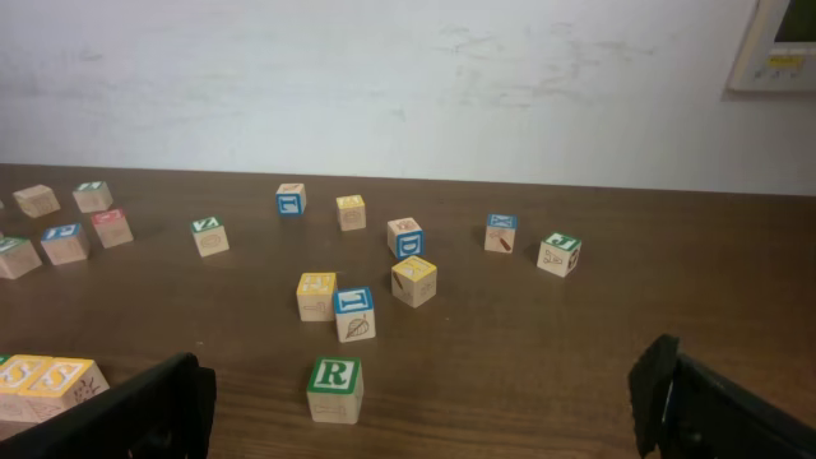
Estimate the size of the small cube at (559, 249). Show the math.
Real size ≈ 4.0 cm
Edge pixels: (552, 272), (565, 234)
Size in the image = √((565 - 552)² + (272 - 234)²) = 40 px
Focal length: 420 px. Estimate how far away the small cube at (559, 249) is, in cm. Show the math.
Depth = focal length · real size / size in the image = 420 · 4.0 / 40 = 42.0 cm
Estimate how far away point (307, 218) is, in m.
0.523
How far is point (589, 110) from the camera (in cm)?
55.1
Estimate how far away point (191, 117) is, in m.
0.623
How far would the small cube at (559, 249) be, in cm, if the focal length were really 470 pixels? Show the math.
Depth = focal length · real size / size in the image = 470 · 4.0 / 40 = 47.0 cm
